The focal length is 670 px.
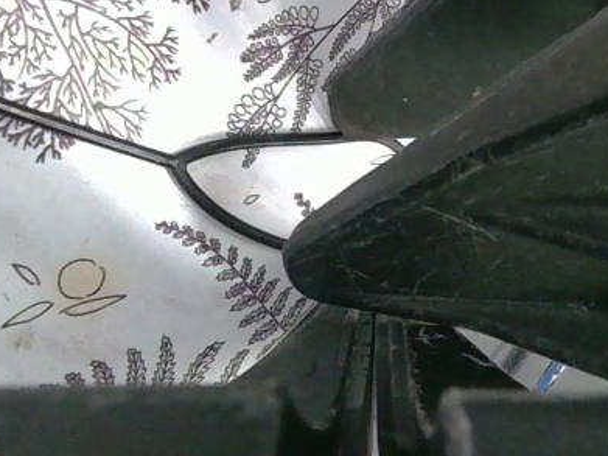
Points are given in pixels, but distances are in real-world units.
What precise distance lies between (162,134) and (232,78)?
0.017 m

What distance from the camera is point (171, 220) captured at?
126 mm

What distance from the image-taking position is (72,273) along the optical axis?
0.119 m

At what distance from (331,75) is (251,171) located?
0.084 feet

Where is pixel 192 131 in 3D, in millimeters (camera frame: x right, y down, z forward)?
(-20, -18, 124)

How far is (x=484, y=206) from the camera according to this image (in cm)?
8.1

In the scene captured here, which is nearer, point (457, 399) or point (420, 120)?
point (457, 399)

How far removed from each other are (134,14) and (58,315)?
52 millimetres

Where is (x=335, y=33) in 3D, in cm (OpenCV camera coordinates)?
(0.6, -3.9, 13.4)

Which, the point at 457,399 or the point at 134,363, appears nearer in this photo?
the point at 457,399

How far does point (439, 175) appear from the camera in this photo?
7.9 centimetres

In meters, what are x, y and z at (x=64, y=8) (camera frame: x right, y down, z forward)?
(-0.038, -0.035, 0.110)

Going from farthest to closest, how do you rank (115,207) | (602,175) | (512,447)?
(115,207) > (602,175) > (512,447)

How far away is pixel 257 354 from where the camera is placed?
14.0cm

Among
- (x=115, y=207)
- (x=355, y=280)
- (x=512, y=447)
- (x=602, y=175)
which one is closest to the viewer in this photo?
(x=512, y=447)

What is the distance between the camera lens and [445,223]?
0.280ft

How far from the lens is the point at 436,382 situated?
0.079 m

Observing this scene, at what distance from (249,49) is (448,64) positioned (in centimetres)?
3.7

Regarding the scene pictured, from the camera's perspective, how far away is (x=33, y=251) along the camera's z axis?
116 millimetres

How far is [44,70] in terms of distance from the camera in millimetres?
111

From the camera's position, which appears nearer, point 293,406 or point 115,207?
point 293,406

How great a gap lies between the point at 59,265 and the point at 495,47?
3.28 inches

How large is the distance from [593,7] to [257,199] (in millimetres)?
71
